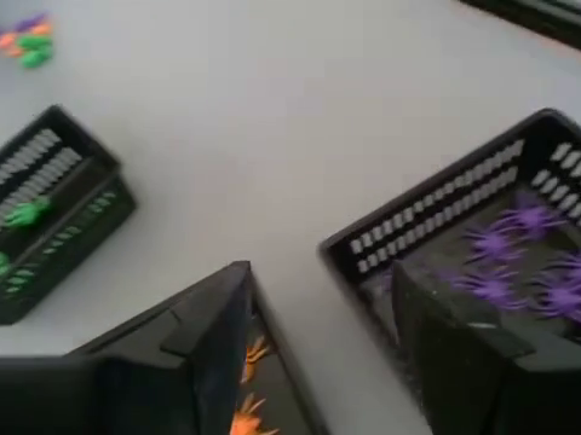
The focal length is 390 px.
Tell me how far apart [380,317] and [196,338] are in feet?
0.62

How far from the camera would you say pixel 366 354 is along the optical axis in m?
0.23

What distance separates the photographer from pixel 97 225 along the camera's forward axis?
0.965ft

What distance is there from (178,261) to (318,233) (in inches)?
4.12

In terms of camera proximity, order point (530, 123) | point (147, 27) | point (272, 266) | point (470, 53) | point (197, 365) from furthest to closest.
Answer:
1. point (147, 27)
2. point (470, 53)
3. point (272, 266)
4. point (530, 123)
5. point (197, 365)

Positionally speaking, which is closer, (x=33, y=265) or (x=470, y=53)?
(x=33, y=265)

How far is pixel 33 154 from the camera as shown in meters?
0.31

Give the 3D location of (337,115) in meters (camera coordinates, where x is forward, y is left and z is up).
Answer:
(0.314, -0.037, 0.082)

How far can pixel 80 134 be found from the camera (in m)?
0.30

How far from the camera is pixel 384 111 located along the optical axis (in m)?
0.30

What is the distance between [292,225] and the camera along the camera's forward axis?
10.96 inches

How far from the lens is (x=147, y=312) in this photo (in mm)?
273

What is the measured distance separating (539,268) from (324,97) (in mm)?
199

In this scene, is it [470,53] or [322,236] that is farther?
[470,53]

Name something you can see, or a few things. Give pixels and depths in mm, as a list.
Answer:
- green basket (9,230): 321 mm
- purple basket (528,259): 228 mm

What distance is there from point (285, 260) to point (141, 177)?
153mm

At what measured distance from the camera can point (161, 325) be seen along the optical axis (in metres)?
0.07

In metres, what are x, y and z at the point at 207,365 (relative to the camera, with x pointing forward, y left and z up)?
(0.065, 0.014, -0.025)
